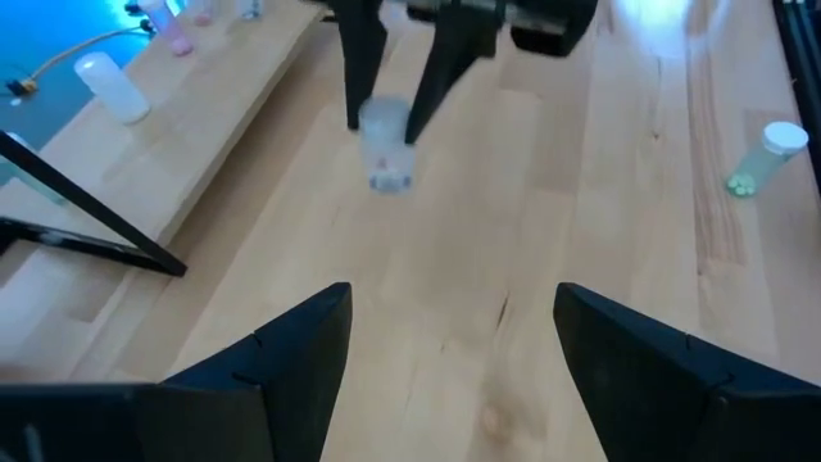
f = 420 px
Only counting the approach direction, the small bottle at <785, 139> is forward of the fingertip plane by 21 centimeters.
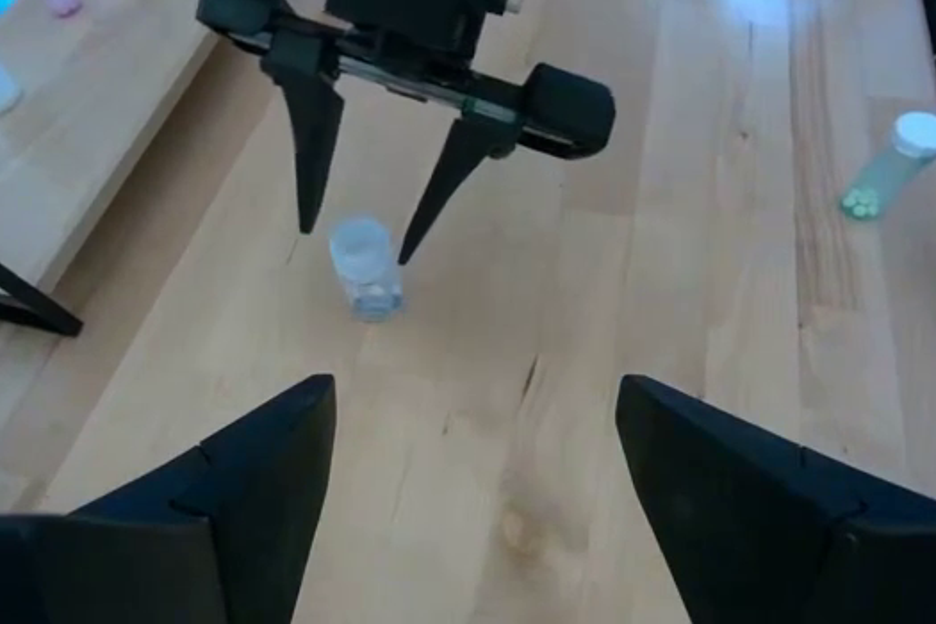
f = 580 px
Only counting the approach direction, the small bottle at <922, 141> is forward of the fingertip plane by 21 centimeters.
